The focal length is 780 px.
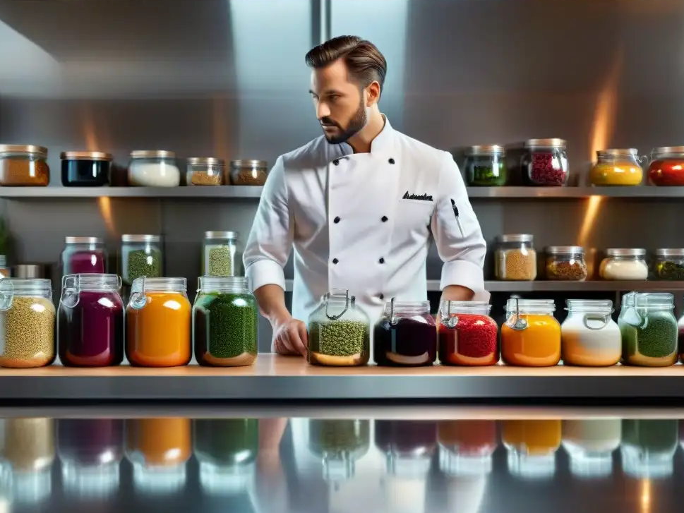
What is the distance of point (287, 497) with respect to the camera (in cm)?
73

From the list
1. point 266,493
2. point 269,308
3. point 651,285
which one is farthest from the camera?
point 651,285

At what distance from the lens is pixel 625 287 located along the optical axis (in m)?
2.89

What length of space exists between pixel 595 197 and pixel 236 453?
98.2 inches

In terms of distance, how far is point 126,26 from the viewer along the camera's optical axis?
3032 mm

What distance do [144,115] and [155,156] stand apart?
0.94ft

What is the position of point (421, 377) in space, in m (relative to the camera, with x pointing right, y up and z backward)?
(0.12, -0.18, -1.16)

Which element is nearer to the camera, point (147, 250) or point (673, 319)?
point (673, 319)

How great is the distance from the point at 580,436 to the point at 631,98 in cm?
246

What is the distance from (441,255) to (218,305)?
3.63 ft

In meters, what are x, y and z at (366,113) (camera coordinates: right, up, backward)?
(0.07, 0.39, -2.11)

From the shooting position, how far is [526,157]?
2.92 metres

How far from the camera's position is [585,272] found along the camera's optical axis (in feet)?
9.54

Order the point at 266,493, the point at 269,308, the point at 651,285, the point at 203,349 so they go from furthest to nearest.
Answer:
1. the point at 651,285
2. the point at 269,308
3. the point at 203,349
4. the point at 266,493

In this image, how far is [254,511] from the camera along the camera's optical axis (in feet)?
2.29

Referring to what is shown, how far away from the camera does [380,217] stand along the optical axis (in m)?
2.25

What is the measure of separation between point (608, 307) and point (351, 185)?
1050mm

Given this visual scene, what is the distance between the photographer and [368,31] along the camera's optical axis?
3052 millimetres

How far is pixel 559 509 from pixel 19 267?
2690mm

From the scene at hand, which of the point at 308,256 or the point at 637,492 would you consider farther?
the point at 308,256

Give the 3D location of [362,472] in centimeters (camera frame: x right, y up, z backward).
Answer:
(2, -22, -80)

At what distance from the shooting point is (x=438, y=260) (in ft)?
10.0
